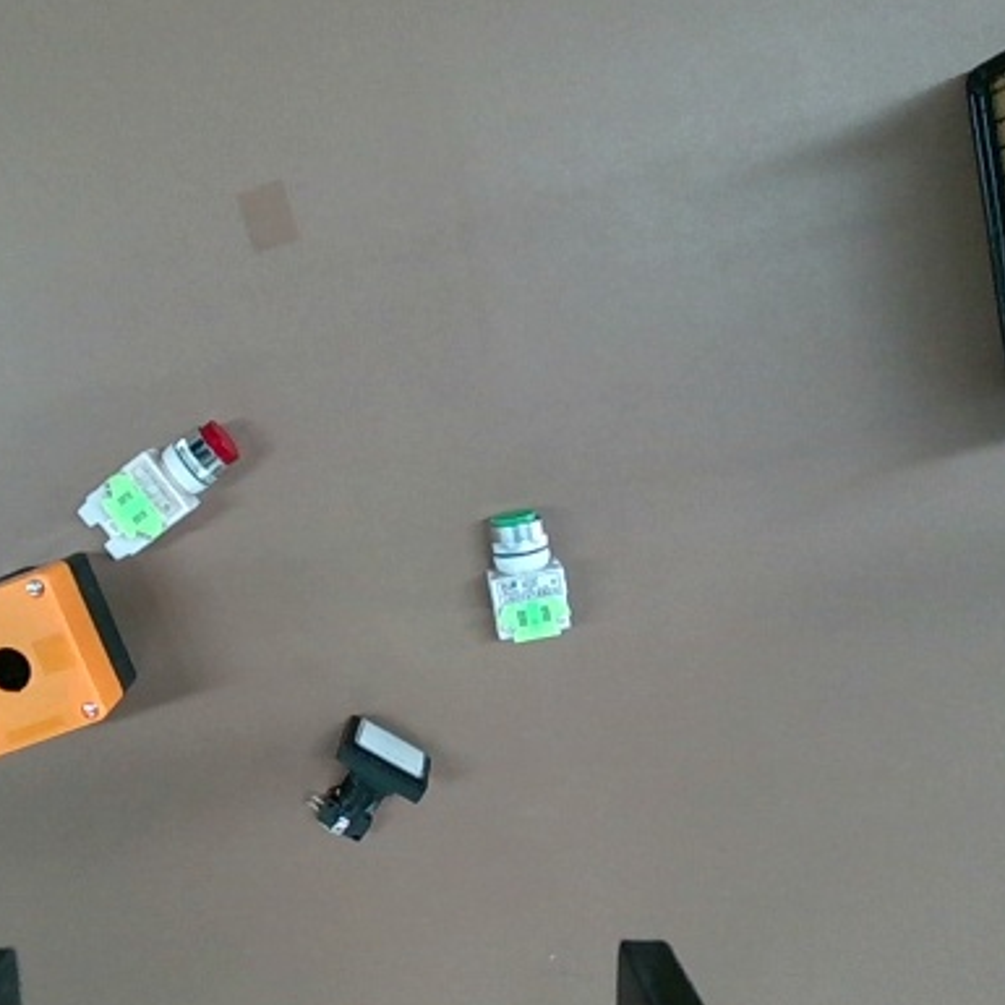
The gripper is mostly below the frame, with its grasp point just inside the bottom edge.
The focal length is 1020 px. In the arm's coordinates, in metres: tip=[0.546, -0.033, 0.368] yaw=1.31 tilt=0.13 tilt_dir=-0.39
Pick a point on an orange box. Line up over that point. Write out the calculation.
Orange box: at (22, 659)
Where the gripper would land: (381, 548)
Gap right in the picture ≈ -0.171 m
Gap up in the picture ≈ -0.039 m
Picture right, in the arm's axes = (cos(yaw), sin(yaw)) = (cos(1.31), sin(1.31)) = (0.258, 0.966)
Picture up, in the arm's axes = (-sin(yaw), cos(yaw)) = (-0.966, 0.258)
Move = gap right × picture right + gap up × picture up = -0.171 × (0.258, 0.966) + (-0.039) × (-0.966, 0.258) = (-0.006, -0.175) m
Goal = tip + move = (0.546, -0.033) + (-0.006, -0.175) = (0.540, -0.208) m
Length of the move = √((-0.006)² + (-0.175)²) = 0.175 m
Lined up before moving (within 0.02 m)? 0.175 ≥ 0.02, so no
